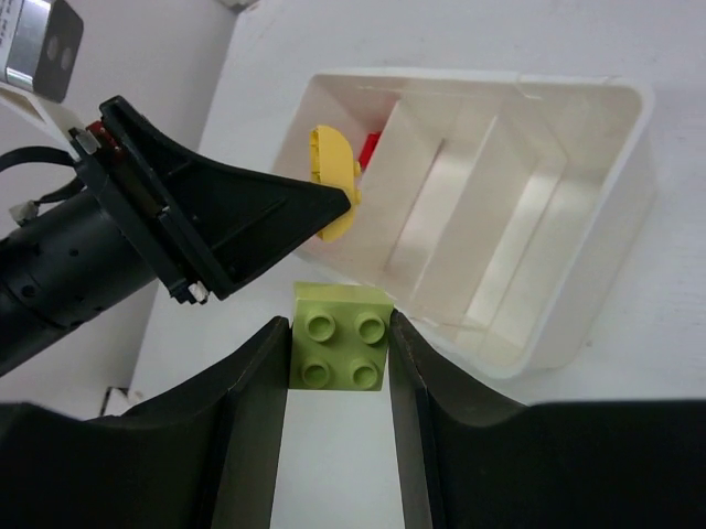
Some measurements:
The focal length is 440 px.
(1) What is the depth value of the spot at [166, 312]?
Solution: 26.4 inches
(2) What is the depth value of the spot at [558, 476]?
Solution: 1.2 inches
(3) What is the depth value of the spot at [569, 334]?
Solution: 8.8 inches
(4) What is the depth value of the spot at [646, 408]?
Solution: 1.3 inches
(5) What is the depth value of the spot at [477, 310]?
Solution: 11.9 inches
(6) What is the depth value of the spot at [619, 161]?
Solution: 7.0 inches
